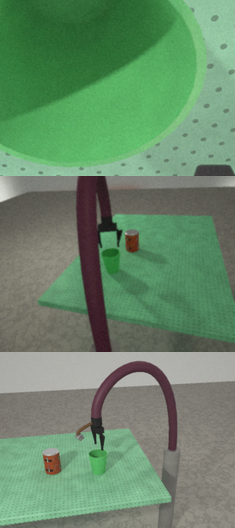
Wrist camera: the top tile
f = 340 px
<question>The cup @ (73, 51) closer than 470 millimeters to the lens?</question>
<answer>yes</answer>
<question>Who's closer to the camera, point (155, 52) or point (190, 137)?</question>
<answer>point (155, 52)</answer>
<question>Next, the distance between the cup @ (73, 51) and point (39, 159). Answer in mm. Number only.</question>
<answer>71</answer>
<question>Who's farther from the camera here, point (39, 159) or point (219, 26)?</question>
<answer>point (219, 26)</answer>
<question>What distance separates point (155, 52) from point (219, 26) in mm? Number only.</question>
<answer>90</answer>
